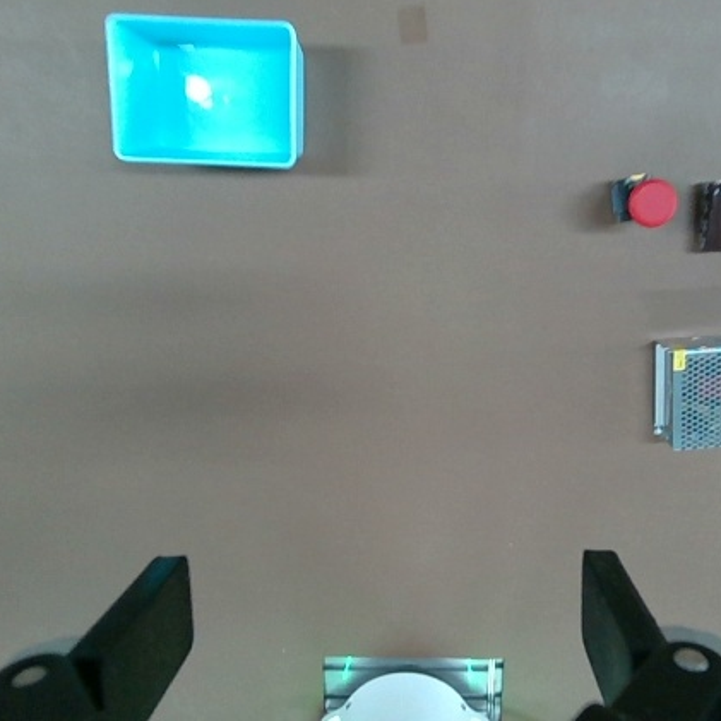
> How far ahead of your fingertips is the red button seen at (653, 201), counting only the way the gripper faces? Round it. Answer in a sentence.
Looking down the gripper's axis, the fingertips are behind the red button seen at (653, 201) by 37 centimeters.
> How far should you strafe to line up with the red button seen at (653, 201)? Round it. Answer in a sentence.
Seen from the wrist camera, the red button seen at (653, 201) is offset from the fingertips by 19 centimeters right.
